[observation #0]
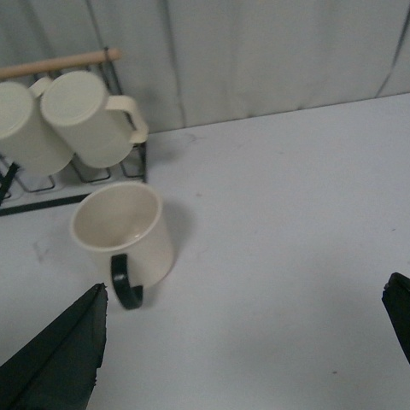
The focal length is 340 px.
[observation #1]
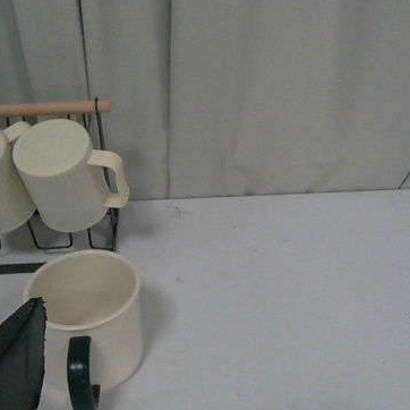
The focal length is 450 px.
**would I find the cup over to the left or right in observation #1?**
left

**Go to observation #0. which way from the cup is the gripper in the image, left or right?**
right

